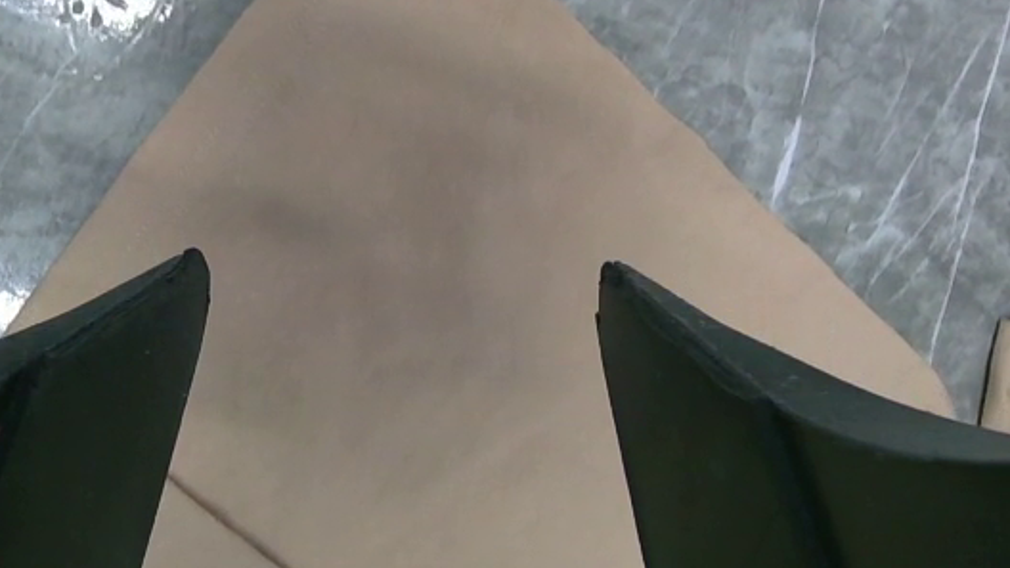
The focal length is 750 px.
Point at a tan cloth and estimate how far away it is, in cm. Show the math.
Pixel: (408, 161)
Endpoints: (261, 534), (675, 120)
Apparent span = √((675 − 261)² + (534 − 120)²) = 585 px
Physical span ≈ 20.6 cm
Depth = focal length × physical span ÷ apparent span = 750 × 20.6 ÷ 585 = 26.4 cm
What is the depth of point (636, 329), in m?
0.122
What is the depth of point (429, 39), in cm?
24.1
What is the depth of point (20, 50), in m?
0.208
